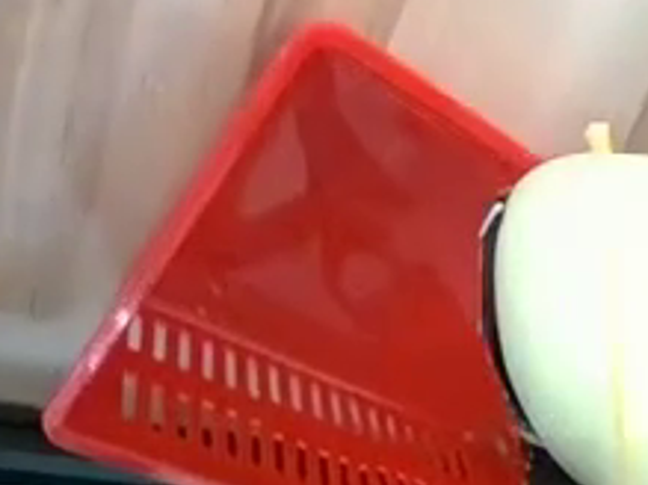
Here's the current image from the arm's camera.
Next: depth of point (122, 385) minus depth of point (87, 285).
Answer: -3.6 centimetres
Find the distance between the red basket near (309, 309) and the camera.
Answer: 28.0 centimetres
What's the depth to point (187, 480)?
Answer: 23.2 centimetres
